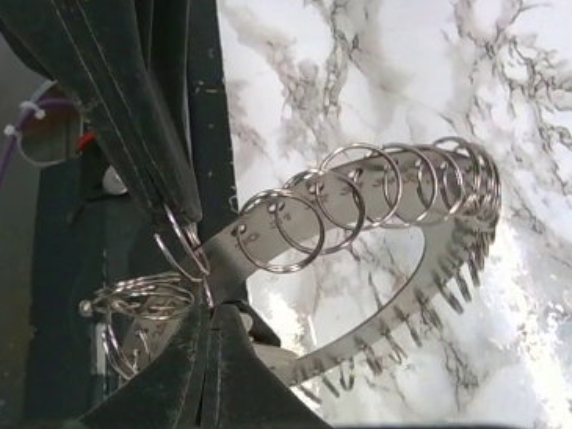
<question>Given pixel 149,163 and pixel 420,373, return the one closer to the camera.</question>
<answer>Going with pixel 149,163.</answer>
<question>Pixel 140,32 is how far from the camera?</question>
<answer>I'd say 13.6 centimetres.</answer>
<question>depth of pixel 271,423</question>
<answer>Depth: 7.6 centimetres.</answer>
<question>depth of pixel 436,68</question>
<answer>Pixel 436,68 sits about 41.9 centimetres away.</answer>
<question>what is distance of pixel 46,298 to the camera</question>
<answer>42.3 centimetres.</answer>
